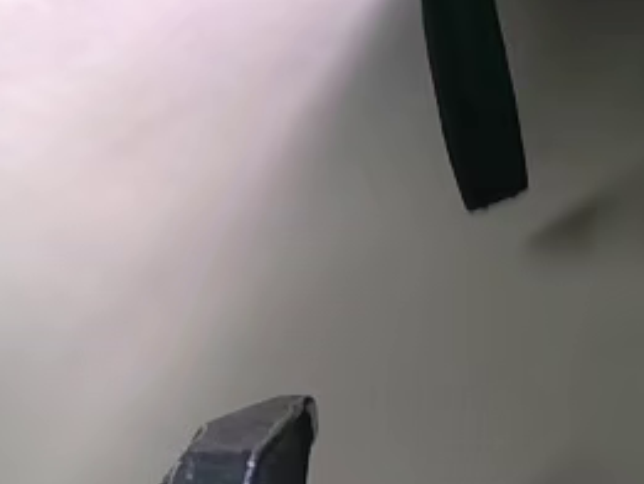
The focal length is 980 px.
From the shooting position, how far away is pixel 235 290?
168 millimetres

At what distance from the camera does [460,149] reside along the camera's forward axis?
0.119 m

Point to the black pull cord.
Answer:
(465, 30)

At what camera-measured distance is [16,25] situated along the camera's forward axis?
23.6 cm

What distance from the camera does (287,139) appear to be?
0.611 ft

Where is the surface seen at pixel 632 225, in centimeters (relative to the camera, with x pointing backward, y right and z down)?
(-14.2, 4.6, -0.2)

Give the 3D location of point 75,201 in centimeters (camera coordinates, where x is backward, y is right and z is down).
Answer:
(-19.7, -4.7, -0.8)

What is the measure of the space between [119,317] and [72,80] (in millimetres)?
68

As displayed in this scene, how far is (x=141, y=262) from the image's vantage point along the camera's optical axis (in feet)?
0.594

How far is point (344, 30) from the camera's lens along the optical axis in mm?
196

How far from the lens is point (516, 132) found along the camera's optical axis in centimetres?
11.7

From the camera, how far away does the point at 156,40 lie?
217 mm
